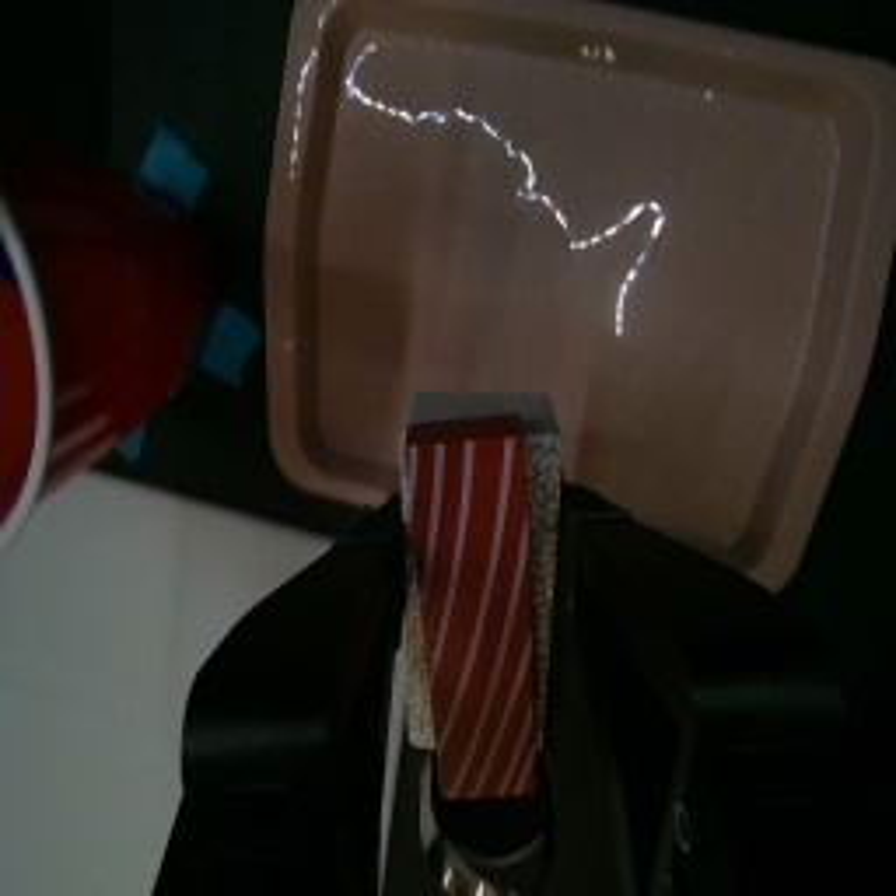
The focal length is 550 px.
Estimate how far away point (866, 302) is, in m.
0.18
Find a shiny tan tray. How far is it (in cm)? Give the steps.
Position in the image: (673, 236)
Edges: (272, 212), (872, 332)
Size in pixels = sqrt((872 - 272)^2 + (332 - 212)^2) = 612 px
Actual size: about 21.5 cm
Distance from the camera = focal length * actual size / size in pixels = 550 * 21.5 / 612 = 19.3 cm
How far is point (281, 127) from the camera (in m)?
0.20
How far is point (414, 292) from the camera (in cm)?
20.8
